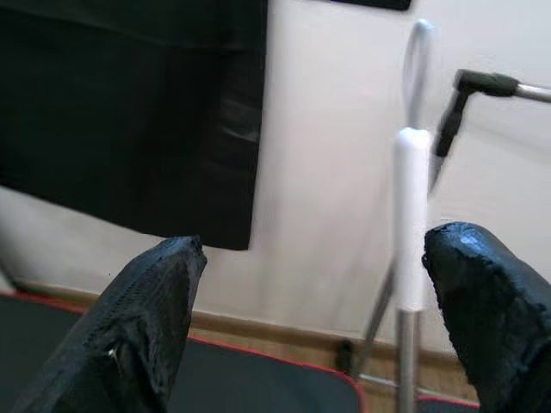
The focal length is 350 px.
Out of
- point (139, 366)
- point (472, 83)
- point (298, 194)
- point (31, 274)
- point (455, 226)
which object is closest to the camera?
point (139, 366)

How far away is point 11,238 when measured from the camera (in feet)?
2.679

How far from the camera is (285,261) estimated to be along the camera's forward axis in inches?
31.06

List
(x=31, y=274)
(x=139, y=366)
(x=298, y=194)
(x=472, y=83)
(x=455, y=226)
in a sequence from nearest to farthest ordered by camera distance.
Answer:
(x=139, y=366)
(x=455, y=226)
(x=472, y=83)
(x=298, y=194)
(x=31, y=274)

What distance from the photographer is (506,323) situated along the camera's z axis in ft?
0.222

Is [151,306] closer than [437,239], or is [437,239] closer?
[151,306]

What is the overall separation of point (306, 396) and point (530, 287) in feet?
1.411

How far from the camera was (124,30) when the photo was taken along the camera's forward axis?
48.7 cm

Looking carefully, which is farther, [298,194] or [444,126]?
[298,194]

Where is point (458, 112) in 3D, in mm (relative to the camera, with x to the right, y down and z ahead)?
(246, -123, 468)

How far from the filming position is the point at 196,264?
99mm

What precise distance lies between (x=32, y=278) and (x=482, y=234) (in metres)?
1.071

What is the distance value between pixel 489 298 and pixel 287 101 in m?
0.530

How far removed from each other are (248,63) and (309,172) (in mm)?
228

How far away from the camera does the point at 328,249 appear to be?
2.493 feet

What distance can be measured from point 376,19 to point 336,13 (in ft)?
0.189

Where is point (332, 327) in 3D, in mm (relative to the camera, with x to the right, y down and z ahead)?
(146, 322, 904)

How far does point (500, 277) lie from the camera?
0.070 meters

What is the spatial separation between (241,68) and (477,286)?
19.15 inches

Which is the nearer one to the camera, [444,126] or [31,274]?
[444,126]

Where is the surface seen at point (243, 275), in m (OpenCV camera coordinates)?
(-0.079, 0.171, 0.825)

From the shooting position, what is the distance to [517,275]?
0.225ft

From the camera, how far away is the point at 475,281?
7.7 centimetres
